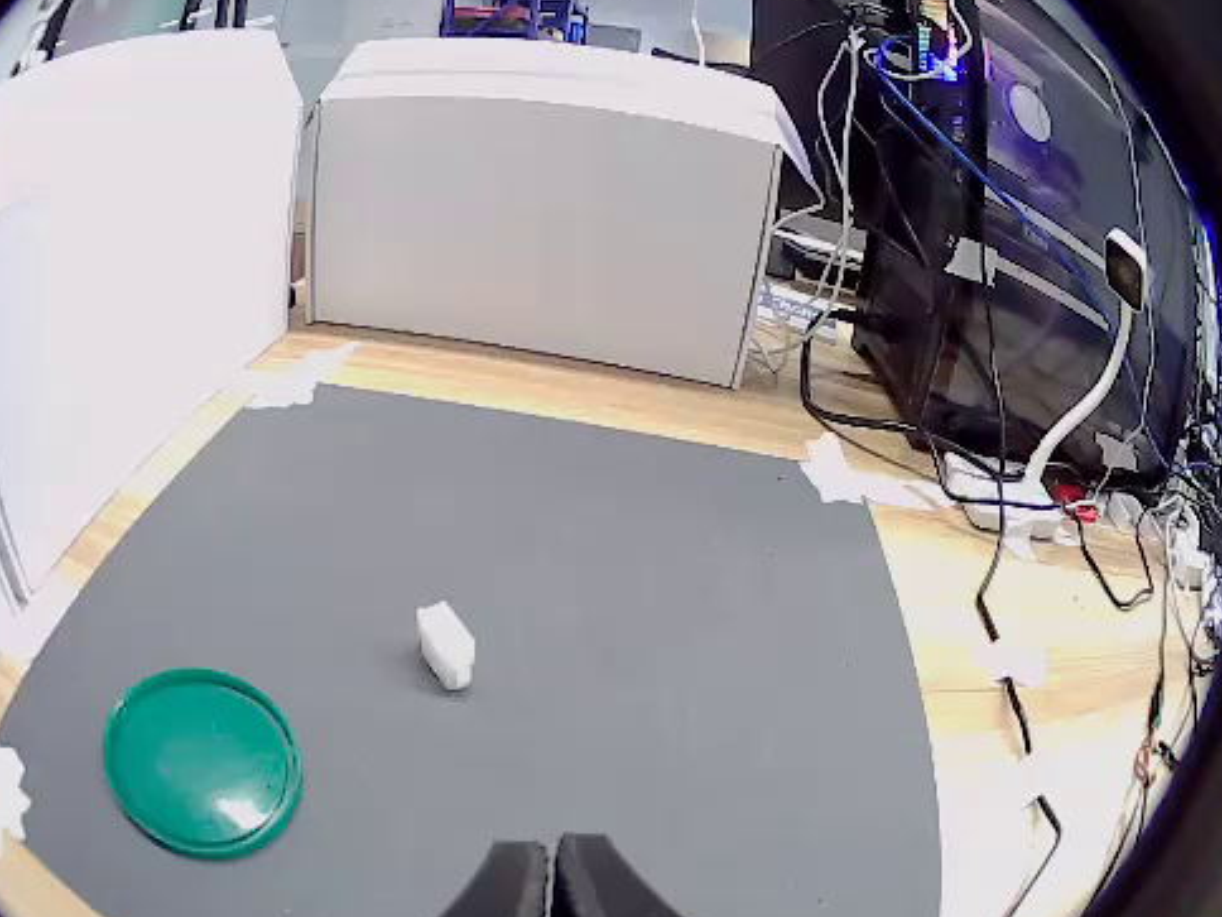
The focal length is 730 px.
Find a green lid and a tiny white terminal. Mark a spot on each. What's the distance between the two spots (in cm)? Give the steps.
Green lid: pixel (203, 764), depth ≈ 20.1 cm
Tiny white terminal: pixel (448, 645), depth ≈ 25.1 cm
Difference across the image ≈ 9.7 cm
Depth difference = 25.1 - 20.1 = 5.0 cm
Total distance = √(difference across the image² + depth difference²) = √(9.7² + 5.0²) = 10.9 cm
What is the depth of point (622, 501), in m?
0.38
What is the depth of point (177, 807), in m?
0.18
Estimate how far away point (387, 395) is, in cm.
45.6
